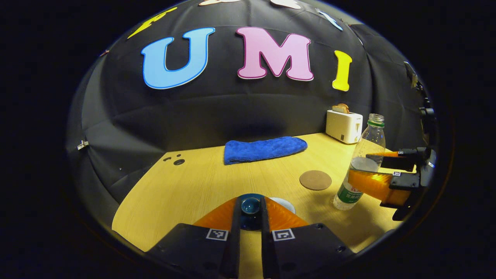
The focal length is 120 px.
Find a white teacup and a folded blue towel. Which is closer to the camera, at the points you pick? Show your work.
White teacup: at (285, 202), depth ≈ 19.6 cm
Folded blue towel: at (265, 149), depth ≈ 49.7 cm
Comparison: 19.6 < 49.7
Closer: white teacup
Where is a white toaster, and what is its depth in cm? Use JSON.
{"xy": [344, 125], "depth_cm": 45.6}
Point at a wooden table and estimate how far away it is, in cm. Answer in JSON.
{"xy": [186, 190], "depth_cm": 31.1}
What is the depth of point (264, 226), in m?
0.075
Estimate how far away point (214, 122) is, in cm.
50.5
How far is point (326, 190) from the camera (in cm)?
24.9
